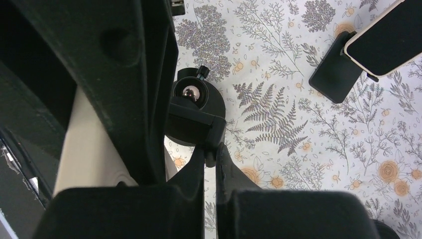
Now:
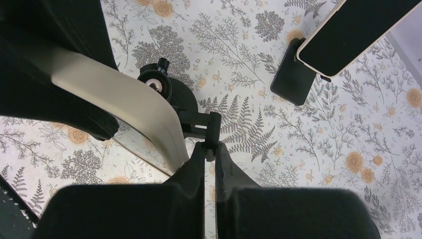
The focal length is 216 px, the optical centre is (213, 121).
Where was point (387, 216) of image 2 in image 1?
[417, 234]
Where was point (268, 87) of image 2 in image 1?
[306, 80]
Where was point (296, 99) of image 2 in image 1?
[335, 97]
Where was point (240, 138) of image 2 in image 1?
[270, 128]
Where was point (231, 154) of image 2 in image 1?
[257, 142]
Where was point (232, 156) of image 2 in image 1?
[259, 144]
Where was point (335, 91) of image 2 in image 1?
[380, 93]
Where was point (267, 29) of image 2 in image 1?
[316, 18]
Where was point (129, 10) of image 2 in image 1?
out of view
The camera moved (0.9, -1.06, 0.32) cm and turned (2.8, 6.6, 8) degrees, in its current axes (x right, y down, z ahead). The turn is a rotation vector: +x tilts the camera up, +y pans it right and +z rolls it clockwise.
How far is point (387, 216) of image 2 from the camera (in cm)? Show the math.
Same point in image 1: (417, 234)
Lens distortion: small
With the camera's turn undone = (417, 234) rotated by (-2.8, -6.6, -8) degrees = (391, 210)
Disparity in y = 210 - 216 = -6 px, too small to triangulate
Estimated depth ≈ 42.5 cm
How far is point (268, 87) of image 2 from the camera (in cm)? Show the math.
Same point in image 1: (306, 80)
Lens distortion: small
With the camera's turn undone = (306, 80) rotated by (-2.8, -6.6, -8) degrees = (272, 82)
Disparity in y = 82 - 87 = -5 px, too small to triangulate
Estimated depth ≈ 39.4 cm
